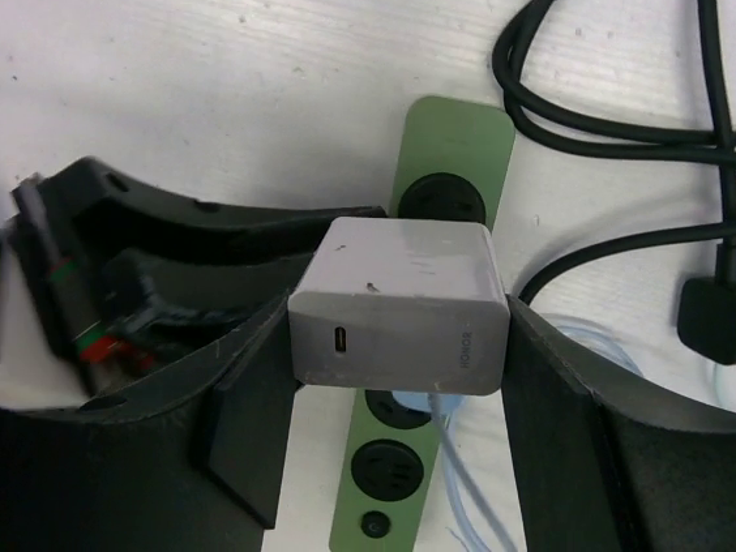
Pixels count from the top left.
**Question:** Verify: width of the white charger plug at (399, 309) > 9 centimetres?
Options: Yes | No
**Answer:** No

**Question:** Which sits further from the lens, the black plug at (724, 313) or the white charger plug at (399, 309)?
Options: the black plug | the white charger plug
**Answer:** the black plug

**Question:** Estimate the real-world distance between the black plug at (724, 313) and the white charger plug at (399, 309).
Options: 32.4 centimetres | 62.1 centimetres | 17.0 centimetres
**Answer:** 17.0 centimetres

